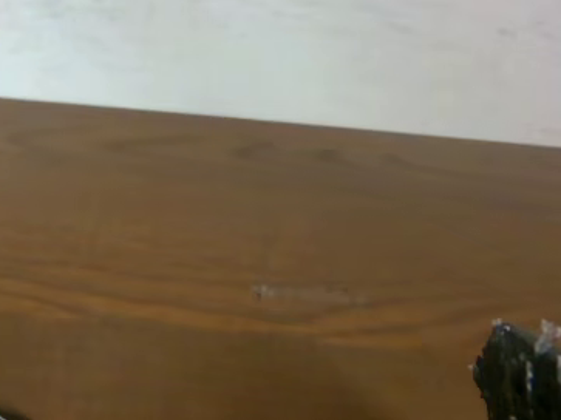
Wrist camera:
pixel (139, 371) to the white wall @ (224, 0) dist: 40 centimetres
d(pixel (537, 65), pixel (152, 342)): 53 centimetres
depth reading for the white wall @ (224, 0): 53 centimetres
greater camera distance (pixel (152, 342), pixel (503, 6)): pixel (503, 6)
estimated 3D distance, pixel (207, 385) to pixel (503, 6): 51 centimetres
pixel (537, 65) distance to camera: 60 centimetres
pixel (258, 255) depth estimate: 39 centimetres
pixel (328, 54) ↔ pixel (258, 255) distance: 29 centimetres
